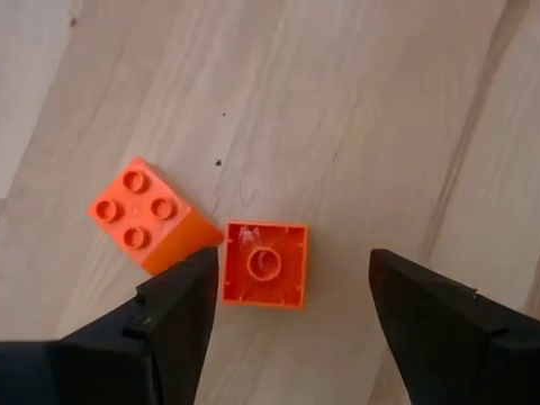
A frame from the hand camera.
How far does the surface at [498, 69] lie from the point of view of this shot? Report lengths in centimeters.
Looks like 16.6 centimeters.

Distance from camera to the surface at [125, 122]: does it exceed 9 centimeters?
yes

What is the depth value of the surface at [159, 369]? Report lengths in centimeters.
6.2 centimeters or so.

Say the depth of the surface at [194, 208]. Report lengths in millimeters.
Roughly 150 millimeters from the viewpoint.

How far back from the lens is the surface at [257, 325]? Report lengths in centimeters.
It's 16.1 centimeters away.

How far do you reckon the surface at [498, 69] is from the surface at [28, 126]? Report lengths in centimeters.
Around 22.1 centimeters, point to point.

